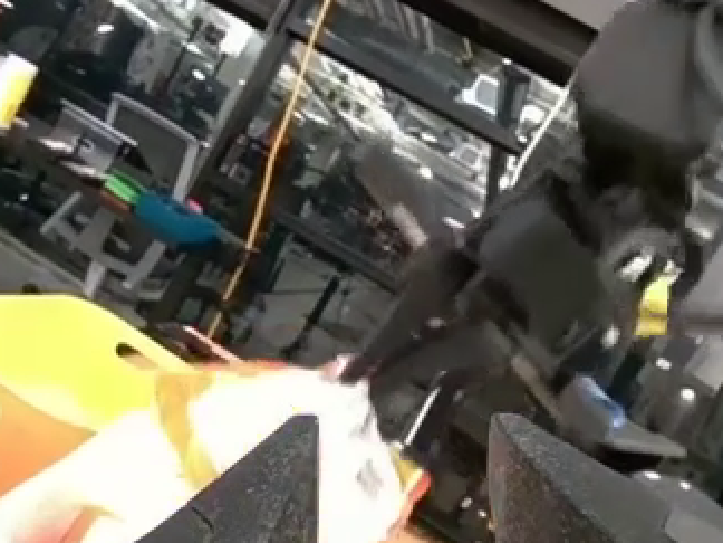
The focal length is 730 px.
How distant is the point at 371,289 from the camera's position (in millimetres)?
3517

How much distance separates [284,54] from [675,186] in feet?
10.880

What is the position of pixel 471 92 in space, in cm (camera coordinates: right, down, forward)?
(50.2, -81.8, 340.3)

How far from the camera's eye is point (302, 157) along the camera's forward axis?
3.510m

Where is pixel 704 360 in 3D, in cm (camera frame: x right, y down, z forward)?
(59.0, 15.6, 126.0)

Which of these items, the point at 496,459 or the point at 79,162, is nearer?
the point at 496,459

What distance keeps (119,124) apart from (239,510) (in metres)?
2.795

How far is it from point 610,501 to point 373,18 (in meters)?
3.558

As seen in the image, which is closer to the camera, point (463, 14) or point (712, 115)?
point (712, 115)

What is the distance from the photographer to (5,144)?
6.850ft

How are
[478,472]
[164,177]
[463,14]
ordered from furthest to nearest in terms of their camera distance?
[463,14] > [164,177] > [478,472]

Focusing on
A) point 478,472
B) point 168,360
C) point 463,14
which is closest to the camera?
point 168,360

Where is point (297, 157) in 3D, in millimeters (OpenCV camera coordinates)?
(-312, -544, 3512)

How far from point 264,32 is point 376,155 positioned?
323.8cm

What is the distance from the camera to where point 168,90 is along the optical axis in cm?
348.2

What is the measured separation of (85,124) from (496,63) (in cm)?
193.7

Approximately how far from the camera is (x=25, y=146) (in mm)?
2062

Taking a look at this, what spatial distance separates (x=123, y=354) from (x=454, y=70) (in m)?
3.024

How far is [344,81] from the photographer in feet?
11.380

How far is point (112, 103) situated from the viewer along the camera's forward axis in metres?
2.671

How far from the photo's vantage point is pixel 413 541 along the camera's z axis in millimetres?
700

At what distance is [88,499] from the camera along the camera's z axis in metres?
0.351

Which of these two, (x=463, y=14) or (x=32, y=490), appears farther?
(x=463, y=14)
